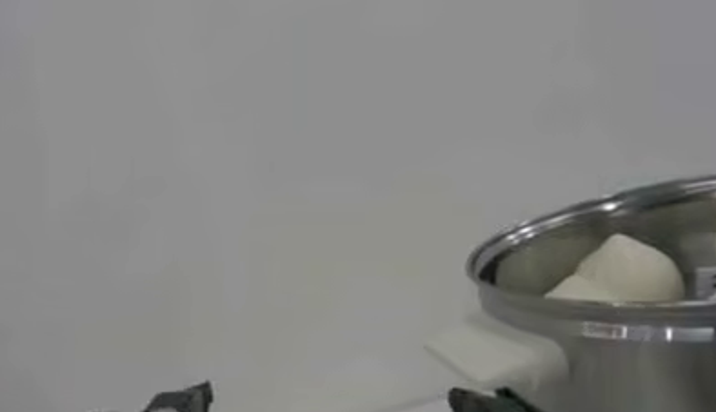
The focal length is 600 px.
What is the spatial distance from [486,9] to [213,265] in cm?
39.3

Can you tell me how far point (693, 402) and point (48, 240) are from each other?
59.9 centimetres

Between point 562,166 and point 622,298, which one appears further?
point 562,166

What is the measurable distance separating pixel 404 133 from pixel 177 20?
0.261 m

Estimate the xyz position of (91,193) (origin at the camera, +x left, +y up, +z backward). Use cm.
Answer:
(28.4, 1.4, -61.7)

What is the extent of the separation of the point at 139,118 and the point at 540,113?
42.6 cm

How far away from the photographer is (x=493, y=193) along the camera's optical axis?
670 millimetres

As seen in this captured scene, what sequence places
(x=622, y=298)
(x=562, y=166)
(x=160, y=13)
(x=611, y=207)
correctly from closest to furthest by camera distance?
1. (x=622, y=298)
2. (x=611, y=207)
3. (x=160, y=13)
4. (x=562, y=166)

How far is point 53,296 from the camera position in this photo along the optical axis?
0.625m

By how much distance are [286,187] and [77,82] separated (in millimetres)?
241

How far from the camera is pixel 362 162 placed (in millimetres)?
648

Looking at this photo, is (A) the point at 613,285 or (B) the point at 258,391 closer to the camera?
(A) the point at 613,285

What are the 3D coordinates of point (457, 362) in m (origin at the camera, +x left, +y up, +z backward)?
(-0.053, -0.084, -0.320)

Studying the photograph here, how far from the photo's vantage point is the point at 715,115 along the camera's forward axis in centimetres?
68.9

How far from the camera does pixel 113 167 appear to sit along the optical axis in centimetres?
61.7

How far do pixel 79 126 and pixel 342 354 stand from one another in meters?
0.377

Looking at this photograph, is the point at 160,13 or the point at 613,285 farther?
the point at 160,13

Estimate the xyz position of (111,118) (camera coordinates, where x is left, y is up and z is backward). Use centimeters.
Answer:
(25.7, 9.1, -61.2)

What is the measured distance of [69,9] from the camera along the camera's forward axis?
1.951ft

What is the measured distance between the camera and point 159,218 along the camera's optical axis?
2.063ft

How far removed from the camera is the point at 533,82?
2.165ft

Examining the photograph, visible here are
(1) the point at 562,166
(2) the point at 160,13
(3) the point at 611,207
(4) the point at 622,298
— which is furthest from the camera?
(1) the point at 562,166

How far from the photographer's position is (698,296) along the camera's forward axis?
1.514 ft
